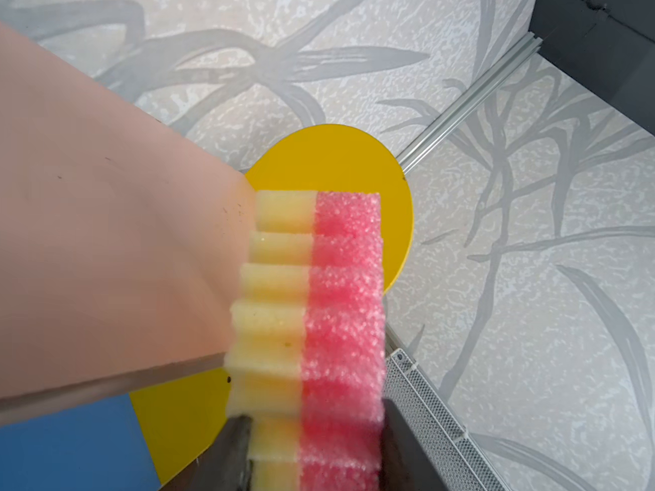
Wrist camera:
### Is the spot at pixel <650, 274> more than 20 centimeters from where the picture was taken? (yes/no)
Yes.

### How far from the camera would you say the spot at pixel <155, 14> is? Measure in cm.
25.2 centimeters.

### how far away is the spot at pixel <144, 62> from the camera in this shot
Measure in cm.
27.3 centimeters.

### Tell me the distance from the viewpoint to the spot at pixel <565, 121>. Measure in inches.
25.8 inches.

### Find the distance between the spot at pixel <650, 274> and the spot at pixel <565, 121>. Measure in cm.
28.9 centimeters.

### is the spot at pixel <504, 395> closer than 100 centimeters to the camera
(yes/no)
Yes.

